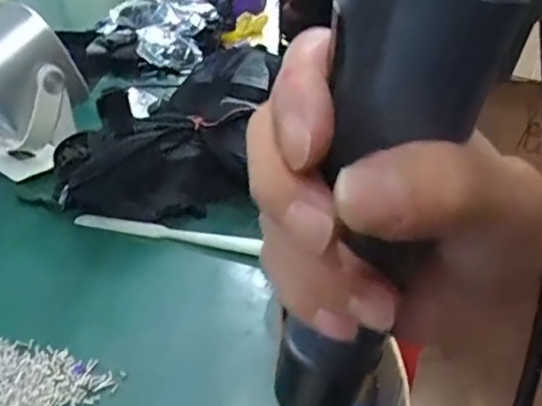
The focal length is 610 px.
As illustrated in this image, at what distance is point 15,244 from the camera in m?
0.617

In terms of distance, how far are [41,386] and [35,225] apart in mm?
233

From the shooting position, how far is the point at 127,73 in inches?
42.47

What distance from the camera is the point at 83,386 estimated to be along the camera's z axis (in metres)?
0.449

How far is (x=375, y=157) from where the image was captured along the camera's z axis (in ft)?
0.457

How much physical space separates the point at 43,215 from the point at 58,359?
22.0cm

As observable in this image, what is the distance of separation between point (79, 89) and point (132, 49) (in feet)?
1.233

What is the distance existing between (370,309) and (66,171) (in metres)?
0.578

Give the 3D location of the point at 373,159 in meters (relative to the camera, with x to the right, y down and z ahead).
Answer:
(0.024, -0.010, 0.139)

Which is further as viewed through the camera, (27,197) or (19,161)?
(19,161)

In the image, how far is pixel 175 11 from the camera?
1161mm

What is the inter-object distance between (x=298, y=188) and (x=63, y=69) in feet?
2.036

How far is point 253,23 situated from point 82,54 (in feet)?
1.366

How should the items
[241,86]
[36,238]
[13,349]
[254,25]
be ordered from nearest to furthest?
1. [13,349]
2. [36,238]
3. [241,86]
4. [254,25]

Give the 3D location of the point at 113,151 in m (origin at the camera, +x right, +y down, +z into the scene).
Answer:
(-0.172, -0.057, 0.668)

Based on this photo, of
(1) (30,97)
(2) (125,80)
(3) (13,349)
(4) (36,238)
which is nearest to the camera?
(3) (13,349)

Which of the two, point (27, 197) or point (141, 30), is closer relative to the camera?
point (27, 197)

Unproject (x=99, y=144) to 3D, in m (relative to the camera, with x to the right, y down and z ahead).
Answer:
(-0.186, -0.063, 0.665)

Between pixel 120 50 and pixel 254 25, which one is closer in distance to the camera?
pixel 120 50

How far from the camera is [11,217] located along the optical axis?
0.642m

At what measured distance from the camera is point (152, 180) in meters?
0.684

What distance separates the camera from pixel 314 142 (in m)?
0.141

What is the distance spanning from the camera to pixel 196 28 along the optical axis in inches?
45.95
